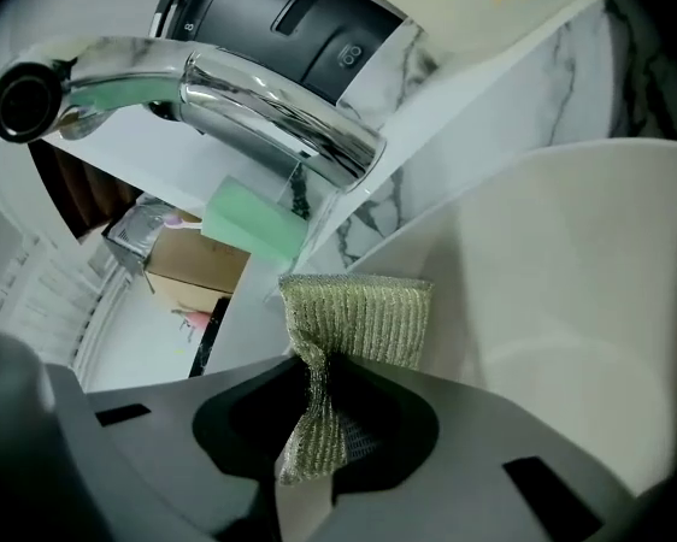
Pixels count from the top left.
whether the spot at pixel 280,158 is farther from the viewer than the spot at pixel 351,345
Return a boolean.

True

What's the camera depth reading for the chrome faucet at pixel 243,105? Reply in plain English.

About 7.6 centimetres.

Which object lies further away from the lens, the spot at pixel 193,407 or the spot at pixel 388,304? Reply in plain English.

The spot at pixel 388,304, it's more distant.

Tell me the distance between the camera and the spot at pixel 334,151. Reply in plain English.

Close to 10.0 centimetres.

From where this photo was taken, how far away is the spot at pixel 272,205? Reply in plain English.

16.2 centimetres from the camera.

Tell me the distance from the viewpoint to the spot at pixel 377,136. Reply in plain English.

It's roughly 10.1 centimetres from the lens.

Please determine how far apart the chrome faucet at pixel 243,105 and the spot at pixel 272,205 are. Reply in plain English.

About 9.3 centimetres, straight-line.

